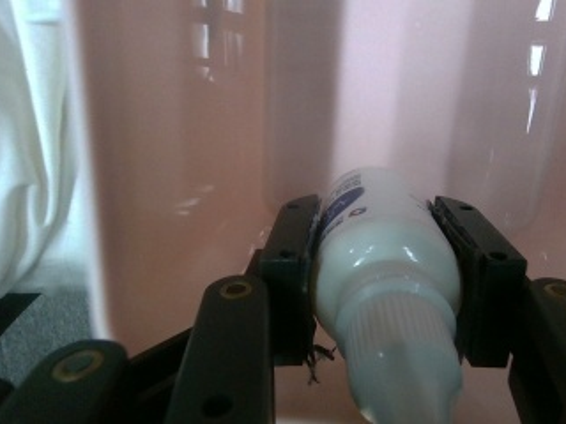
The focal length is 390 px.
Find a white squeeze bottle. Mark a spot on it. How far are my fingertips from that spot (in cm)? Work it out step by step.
Where the fingertips would meet: at (367, 234), depth: about 11.2 cm
White squeeze bottle: at (386, 280), depth: about 7.0 cm
Forward = object depth - fingertip depth = 7.0 - 11.2 = -4.2 cm
Right of the fingertips: about 0.0 cm
Down from the fingertips: about 0.6 cm
Straight-line distance = sqrt(forward^2 + right^2 + down^2) = sqrt((-4.2)^2 + 0.0^2 + 0.6^2) = 4.2 cm
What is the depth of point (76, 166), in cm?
23.0
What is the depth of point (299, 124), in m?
0.193
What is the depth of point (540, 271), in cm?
19.9
